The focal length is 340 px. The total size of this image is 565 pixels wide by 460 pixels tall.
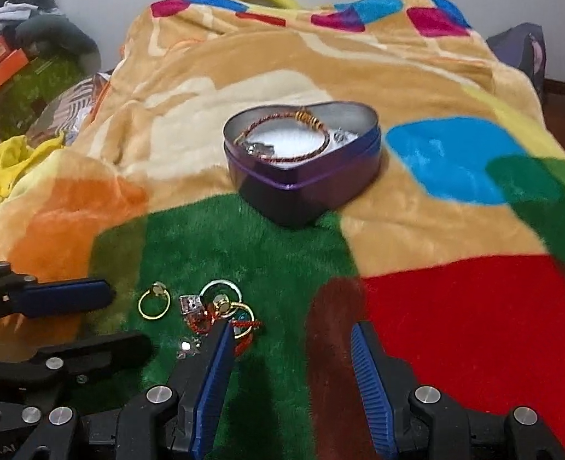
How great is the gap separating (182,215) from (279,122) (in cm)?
9.1

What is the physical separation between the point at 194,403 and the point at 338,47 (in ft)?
1.214

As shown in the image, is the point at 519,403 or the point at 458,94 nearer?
the point at 519,403

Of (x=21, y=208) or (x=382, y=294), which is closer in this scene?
(x=382, y=294)

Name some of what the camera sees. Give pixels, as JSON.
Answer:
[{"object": "gold ring", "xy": [153, 303]}]

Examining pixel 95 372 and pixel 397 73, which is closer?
pixel 95 372

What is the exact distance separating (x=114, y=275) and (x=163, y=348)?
0.207 feet

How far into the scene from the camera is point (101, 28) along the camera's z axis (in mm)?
1318

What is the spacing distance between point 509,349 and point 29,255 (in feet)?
0.863

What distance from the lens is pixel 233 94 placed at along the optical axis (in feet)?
1.032

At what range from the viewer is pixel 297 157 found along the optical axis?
19.4cm

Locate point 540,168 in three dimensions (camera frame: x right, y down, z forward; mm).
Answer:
(181, -46, 186)

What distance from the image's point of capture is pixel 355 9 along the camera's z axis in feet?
2.032

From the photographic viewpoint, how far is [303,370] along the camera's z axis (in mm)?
126

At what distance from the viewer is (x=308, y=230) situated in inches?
6.95

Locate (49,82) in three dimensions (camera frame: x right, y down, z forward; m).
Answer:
(-1.157, -0.750, 1.272)

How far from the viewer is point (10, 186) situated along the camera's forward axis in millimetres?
491

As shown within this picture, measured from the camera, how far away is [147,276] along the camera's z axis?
6.98 inches
